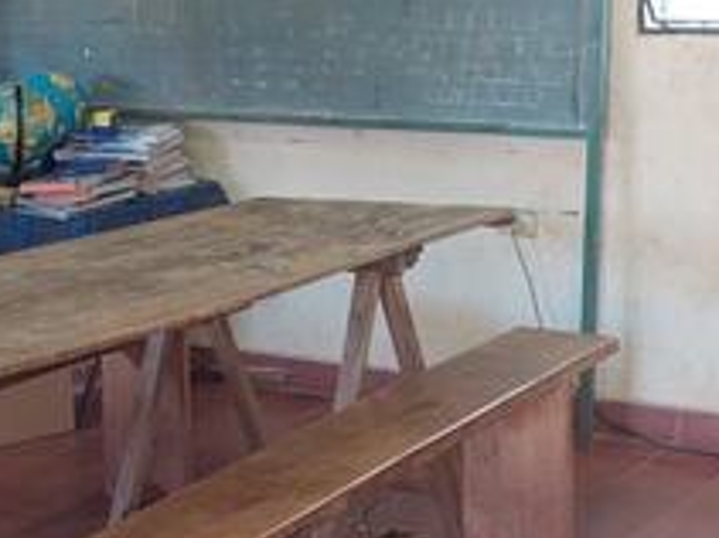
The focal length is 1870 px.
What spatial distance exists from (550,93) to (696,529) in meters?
1.21

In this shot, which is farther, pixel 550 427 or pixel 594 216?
pixel 594 216

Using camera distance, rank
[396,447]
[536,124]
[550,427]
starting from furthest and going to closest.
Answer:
[536,124] > [550,427] > [396,447]

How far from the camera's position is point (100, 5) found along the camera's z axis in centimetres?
561

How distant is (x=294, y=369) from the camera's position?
18.7 feet

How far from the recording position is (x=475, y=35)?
16.5ft

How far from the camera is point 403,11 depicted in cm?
512

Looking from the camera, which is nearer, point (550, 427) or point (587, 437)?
point (550, 427)

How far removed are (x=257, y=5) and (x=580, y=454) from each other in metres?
1.56

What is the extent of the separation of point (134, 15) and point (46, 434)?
1.30 m

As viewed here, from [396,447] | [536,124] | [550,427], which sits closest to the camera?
[396,447]

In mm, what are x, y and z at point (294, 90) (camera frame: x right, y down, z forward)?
(-187, -510, 5350)

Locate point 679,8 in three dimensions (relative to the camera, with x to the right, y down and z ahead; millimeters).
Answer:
(822, -674, 4946)

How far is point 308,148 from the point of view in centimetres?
561

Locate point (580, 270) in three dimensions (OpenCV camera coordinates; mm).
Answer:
(595, 5, 5151)

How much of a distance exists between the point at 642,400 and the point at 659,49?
95 centimetres

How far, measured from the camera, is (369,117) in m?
5.24

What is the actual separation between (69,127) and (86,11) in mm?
429

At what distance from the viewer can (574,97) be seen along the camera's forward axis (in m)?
4.89

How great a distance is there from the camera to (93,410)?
5.43 metres

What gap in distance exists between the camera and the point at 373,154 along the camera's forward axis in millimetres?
5494

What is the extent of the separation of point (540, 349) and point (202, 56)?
172 centimetres

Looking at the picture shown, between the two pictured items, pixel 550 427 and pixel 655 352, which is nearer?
pixel 550 427
